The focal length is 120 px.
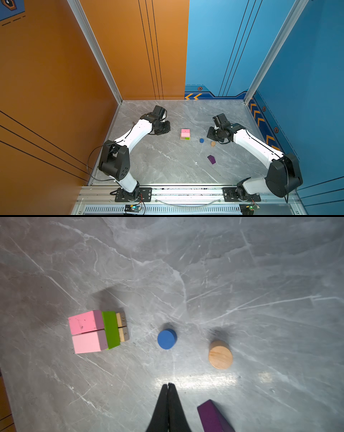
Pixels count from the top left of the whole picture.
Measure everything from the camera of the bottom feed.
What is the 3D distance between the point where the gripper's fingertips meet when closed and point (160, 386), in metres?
0.145

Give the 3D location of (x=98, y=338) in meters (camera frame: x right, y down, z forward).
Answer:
(-0.107, 0.025, 0.184)

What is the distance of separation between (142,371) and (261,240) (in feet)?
0.875

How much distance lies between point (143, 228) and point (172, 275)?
0.300ft

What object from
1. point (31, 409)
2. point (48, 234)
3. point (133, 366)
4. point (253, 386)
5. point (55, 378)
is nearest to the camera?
point (253, 386)

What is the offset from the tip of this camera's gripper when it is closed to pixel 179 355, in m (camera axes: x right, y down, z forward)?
(0.020, 0.004, 0.111)

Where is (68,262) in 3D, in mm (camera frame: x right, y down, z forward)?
(-228, -125, 275)

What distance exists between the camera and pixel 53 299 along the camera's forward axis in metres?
0.306

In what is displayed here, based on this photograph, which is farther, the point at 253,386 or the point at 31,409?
the point at 31,409

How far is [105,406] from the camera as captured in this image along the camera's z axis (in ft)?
0.914

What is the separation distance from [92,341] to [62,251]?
0.238 meters

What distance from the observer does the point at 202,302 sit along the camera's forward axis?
0.185 meters

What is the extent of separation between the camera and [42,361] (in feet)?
1.148

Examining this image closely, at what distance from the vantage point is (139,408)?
246mm

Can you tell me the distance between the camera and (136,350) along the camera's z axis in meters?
0.235

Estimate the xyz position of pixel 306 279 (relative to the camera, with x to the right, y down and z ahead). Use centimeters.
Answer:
(16.4, -4.6, 14.2)

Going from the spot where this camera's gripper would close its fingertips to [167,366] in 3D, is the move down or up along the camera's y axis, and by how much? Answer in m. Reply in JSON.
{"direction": "down", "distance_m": 0.025}

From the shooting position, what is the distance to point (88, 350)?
0.635 feet

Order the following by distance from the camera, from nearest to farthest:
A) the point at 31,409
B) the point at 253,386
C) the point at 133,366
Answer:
the point at 253,386, the point at 133,366, the point at 31,409

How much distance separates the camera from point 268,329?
160mm

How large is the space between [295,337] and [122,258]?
0.287 meters

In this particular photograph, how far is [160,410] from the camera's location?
0.067 m

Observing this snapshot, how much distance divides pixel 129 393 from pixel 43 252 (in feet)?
1.265

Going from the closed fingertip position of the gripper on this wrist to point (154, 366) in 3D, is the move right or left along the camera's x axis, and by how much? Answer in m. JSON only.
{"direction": "left", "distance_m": 0.026}

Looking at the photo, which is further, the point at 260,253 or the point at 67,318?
the point at 67,318

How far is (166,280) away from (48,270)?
0.318 m

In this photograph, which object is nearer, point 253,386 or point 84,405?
point 253,386
